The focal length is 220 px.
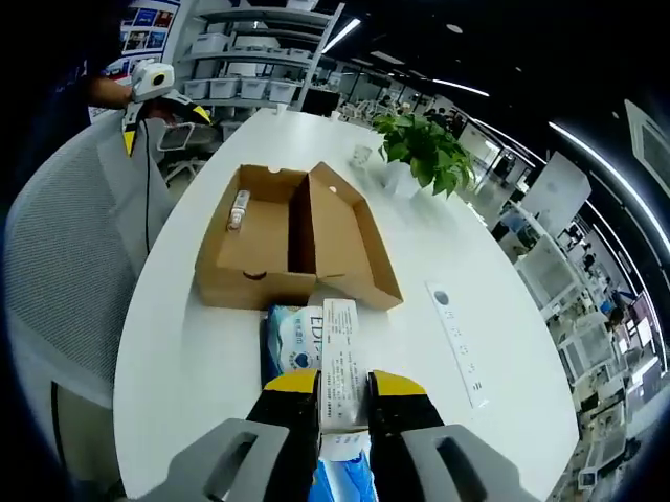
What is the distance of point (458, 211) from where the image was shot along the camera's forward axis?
0.898 meters

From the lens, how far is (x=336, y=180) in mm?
480

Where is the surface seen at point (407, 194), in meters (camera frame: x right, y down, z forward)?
(0.222, -0.265, 0.738)

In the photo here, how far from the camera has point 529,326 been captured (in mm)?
526

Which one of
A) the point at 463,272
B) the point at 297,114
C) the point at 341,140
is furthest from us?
the point at 297,114

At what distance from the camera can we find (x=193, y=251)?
322mm

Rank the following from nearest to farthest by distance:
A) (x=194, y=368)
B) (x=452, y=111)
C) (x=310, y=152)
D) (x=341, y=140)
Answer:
(x=194, y=368) → (x=310, y=152) → (x=341, y=140) → (x=452, y=111)

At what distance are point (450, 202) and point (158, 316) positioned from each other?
1129 mm

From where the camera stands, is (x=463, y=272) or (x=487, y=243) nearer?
(x=463, y=272)

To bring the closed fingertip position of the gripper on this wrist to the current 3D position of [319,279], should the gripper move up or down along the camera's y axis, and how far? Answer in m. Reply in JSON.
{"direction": "up", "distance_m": 0.041}

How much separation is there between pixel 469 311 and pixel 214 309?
52.5cm

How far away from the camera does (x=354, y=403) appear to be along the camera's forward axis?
98 millimetres

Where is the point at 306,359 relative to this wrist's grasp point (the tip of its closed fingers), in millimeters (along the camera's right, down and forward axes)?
(-52, 40, 86)

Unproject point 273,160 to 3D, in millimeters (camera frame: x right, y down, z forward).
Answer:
(-237, -355, 639)

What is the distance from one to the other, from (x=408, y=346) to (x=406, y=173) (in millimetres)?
556

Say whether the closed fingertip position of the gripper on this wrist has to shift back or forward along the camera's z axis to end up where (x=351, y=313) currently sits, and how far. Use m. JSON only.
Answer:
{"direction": "forward", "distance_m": 0.042}

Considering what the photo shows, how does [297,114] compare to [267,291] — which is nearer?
[267,291]

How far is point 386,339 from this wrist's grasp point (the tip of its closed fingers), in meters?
0.233

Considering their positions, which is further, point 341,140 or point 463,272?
point 341,140

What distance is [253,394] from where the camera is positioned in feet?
0.735

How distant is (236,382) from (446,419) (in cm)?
32.2

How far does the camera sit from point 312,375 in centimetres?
9.9

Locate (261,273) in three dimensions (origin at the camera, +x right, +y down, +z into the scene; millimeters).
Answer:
(-101, 7, 250)

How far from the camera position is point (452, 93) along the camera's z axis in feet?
13.980

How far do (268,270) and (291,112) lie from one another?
1.512 metres

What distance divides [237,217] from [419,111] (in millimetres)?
7026

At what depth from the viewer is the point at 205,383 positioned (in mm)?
207
